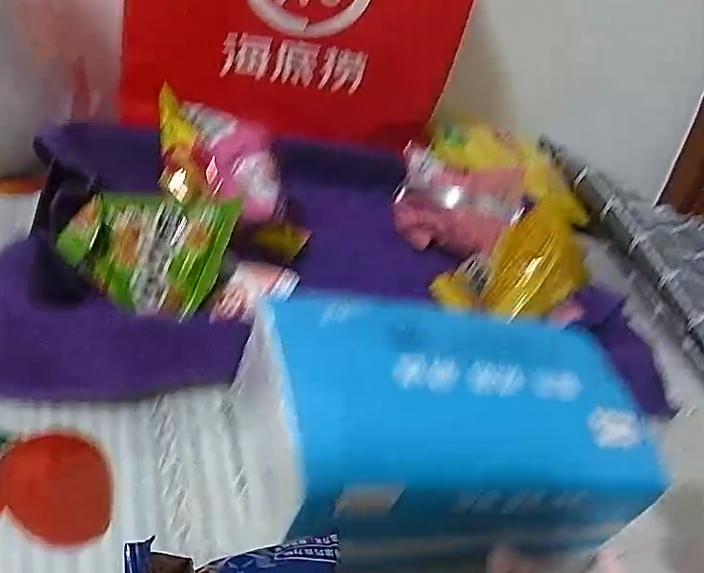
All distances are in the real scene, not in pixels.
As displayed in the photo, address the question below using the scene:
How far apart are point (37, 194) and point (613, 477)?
0.34 meters

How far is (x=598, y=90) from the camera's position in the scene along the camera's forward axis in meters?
0.61

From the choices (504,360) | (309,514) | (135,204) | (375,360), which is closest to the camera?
(309,514)

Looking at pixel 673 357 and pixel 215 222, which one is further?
pixel 673 357

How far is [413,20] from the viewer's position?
0.38 m

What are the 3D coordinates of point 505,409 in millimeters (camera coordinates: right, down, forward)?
(52, 38, 189)

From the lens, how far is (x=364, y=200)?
0.41m

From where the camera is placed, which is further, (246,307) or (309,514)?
(246,307)

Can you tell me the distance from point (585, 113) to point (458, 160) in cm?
26.4

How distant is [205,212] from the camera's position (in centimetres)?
24.8

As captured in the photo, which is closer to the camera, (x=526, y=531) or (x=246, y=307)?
(x=526, y=531)

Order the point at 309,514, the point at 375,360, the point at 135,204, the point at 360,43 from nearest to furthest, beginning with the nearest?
the point at 309,514
the point at 375,360
the point at 135,204
the point at 360,43

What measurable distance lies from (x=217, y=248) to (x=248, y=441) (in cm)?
8.6

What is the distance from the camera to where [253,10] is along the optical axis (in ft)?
1.15

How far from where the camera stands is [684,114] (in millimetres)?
663

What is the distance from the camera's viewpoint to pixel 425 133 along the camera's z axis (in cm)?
44.6

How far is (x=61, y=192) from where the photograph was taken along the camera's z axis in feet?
0.91

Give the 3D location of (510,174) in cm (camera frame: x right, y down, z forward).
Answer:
(10.7, -7.9, 38.0)

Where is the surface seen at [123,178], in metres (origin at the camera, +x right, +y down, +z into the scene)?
(-0.140, -0.075, 0.351)

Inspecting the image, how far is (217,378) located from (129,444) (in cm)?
4.5

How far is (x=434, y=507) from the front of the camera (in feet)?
0.53

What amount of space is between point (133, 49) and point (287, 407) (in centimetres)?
28.8

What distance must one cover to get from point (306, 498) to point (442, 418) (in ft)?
0.17
